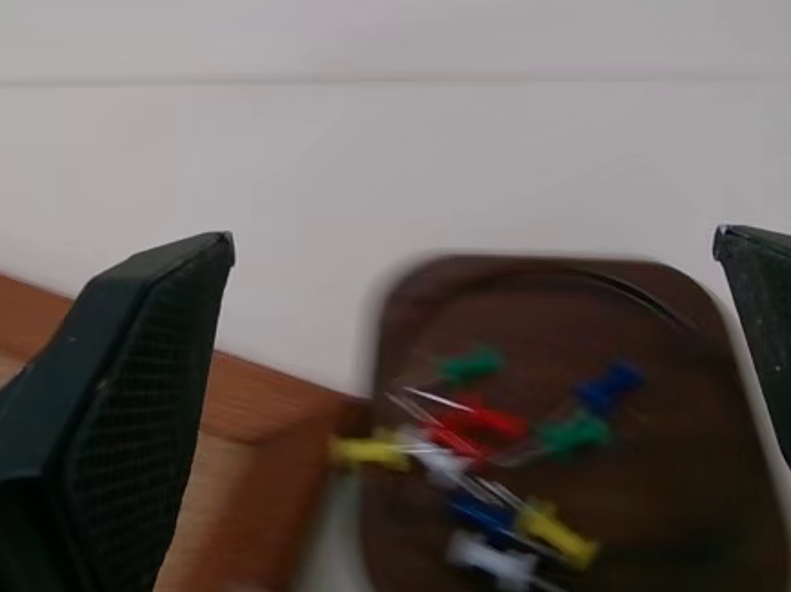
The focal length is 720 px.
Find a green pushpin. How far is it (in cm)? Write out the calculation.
Pixel: (462, 369)
Edge pixels: (439, 376), (503, 356)
Apparent size = √((503 − 439)² + (376 − 356)²) = 67 px
Real size ≈ 1.6 cm
Depth = focal length × real size ÷ apparent size = 720 × 1.6 ÷ 67 = 17.2 cm
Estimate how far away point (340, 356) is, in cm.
17.9
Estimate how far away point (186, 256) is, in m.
0.087
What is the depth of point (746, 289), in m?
0.096
